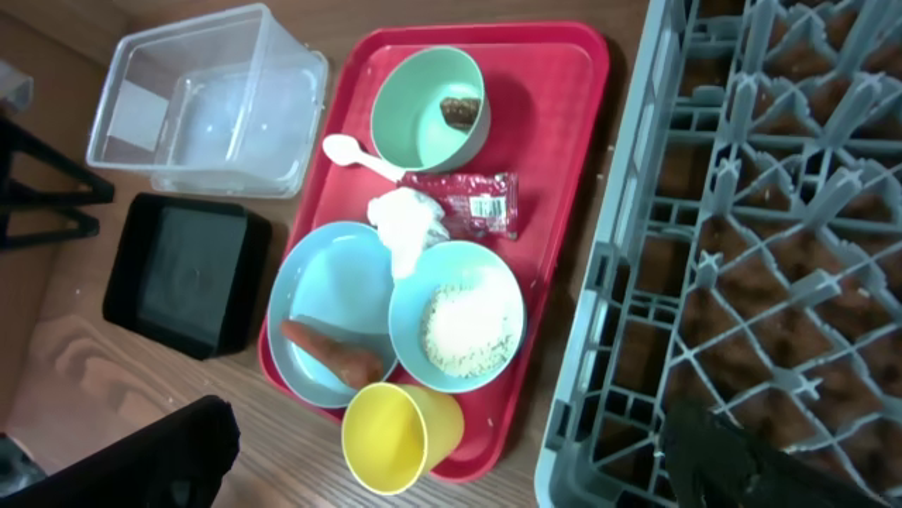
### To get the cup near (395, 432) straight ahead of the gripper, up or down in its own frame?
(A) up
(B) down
(B)

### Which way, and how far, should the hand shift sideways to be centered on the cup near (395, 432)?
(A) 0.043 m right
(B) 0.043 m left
(B)

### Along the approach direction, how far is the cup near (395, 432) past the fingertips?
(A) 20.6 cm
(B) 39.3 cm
(A)

